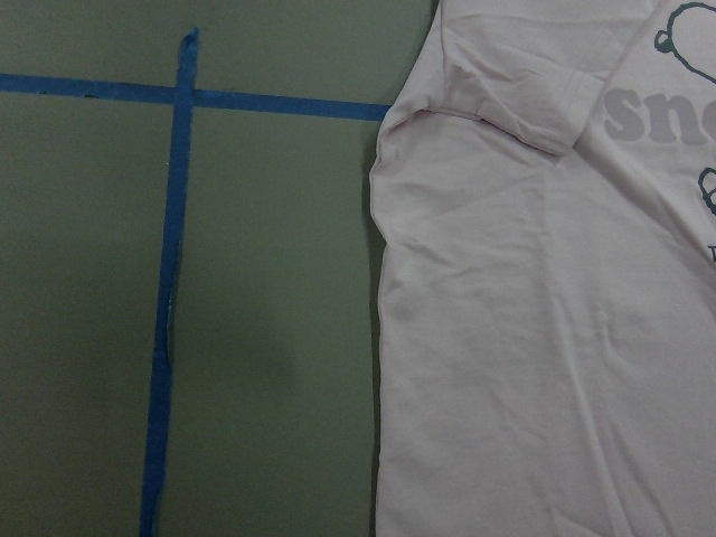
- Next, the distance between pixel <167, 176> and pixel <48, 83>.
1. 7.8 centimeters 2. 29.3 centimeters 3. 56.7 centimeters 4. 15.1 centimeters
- 1.
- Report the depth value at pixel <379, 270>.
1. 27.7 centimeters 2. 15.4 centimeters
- 1.
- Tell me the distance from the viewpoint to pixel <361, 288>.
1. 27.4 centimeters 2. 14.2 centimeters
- 1.
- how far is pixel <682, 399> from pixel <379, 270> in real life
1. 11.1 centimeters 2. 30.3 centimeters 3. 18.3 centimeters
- 3.
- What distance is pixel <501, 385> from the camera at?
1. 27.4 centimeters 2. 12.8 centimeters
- 1.
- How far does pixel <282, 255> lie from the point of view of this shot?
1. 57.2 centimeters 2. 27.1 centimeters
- 2.
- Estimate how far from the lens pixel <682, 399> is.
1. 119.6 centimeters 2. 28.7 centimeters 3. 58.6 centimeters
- 2.
